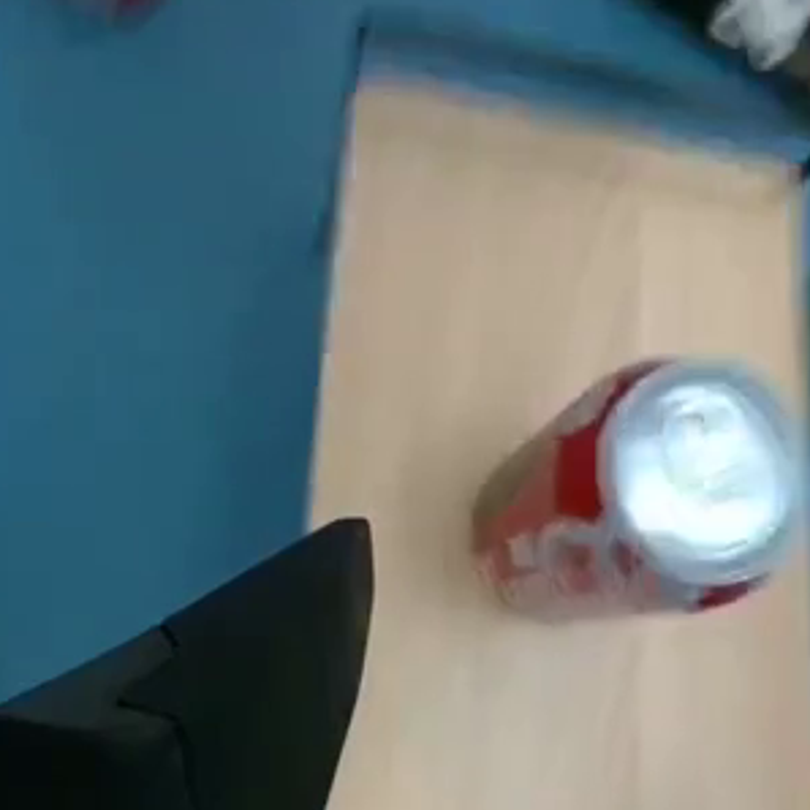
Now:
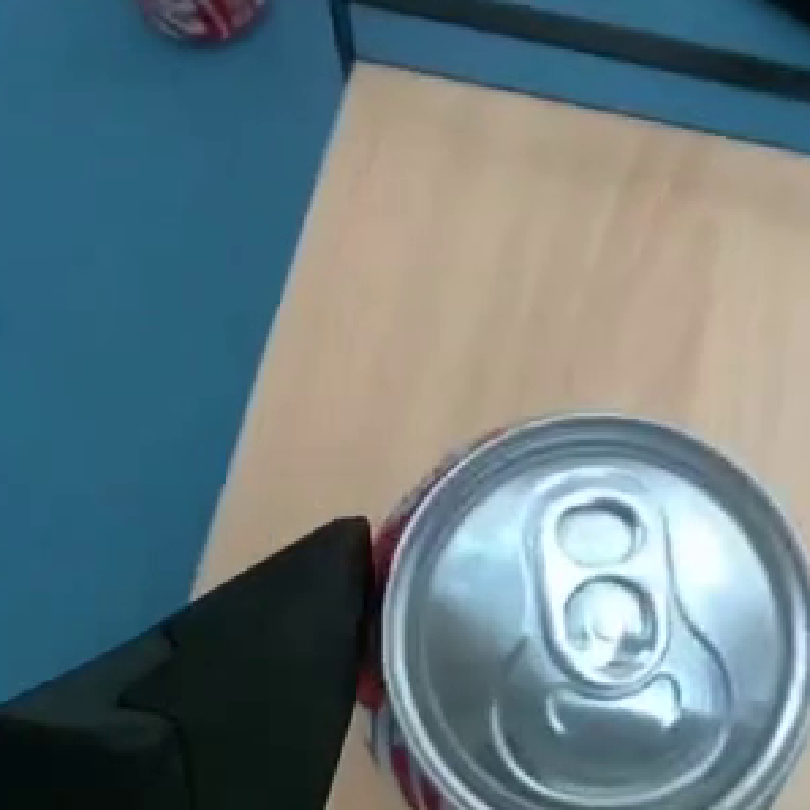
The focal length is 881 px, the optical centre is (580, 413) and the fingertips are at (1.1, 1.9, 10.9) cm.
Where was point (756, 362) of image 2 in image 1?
[675, 314]
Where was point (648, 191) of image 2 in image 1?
[587, 187]
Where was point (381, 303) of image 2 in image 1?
[408, 287]
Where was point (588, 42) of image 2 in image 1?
[535, 66]
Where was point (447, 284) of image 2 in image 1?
[454, 268]
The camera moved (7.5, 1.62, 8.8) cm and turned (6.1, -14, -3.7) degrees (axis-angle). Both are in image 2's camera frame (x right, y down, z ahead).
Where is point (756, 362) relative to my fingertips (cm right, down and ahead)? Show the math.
Match in image 1: (675, 314)
Lens distortion: small
Corrected for the turn = (675, 314) rotated by (-6.1, 14, 3.7) degrees = (906, 419)
Disparity in x = 906 - 756 = 150 px
Pixels from centre = 906 - 580 = 326 px
Depth = (focal length * move right - pixels from centre * move ahead) / disparity = (881 * 7.5 - 326 * 8.8) / 150 = (6607.5 - 2868.8) / 150 = 3738.7 / 150 = 24.9 cm
Right of the camera = (x - centre x) * depth / focal length = (756 - 580) * 24.9 / 881 = 5.0 cm
Down from the camera = (y - centre y) * depth / focal length = (362 - 413) * 24.9 / 881 = -1.4 cm
Offset = (right, down, depth) - fingertips = (5.0, -1.4, 24.9) - (1.1, 1.9, 10.9) = (3.9, -3.3, 14.0) cm
Between the fingers? no
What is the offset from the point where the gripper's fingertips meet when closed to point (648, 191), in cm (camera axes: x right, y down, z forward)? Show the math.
Match in image 1: (587, 187)
Lens distortion: small
Corrected for the turn = (587, 187) rotated by (-6.1, 14, 3.7) degrees = (817, 287)
Disparity in x = 817 - 648 = 169 px
Pixels from centre = 817 - 580 = 237 px
Depth = (focal length * move right - pixels from centre * move ahead) / disparity = (881 * 7.5 - 237 * 8.8) / 169 = (6607.5 - 2085.6) / 169 = 4521.9 / 169 = 26.8 cm
Right of the camera = (x - centre x) * depth / focal length = (648 - 580) * 26.8 / 881 = 2.1 cm
Down from the camera = (y - centre y) * depth / focal length = (191 - 413) * 26.8 / 881 = -6.8 cm
Offset = (right, down, depth) - fingertips = (2.1, -6.8, 26.8) - (1.1, 1.9, 10.9) = (1.0, -8.7, 15.9) cm
Between the fingers? no
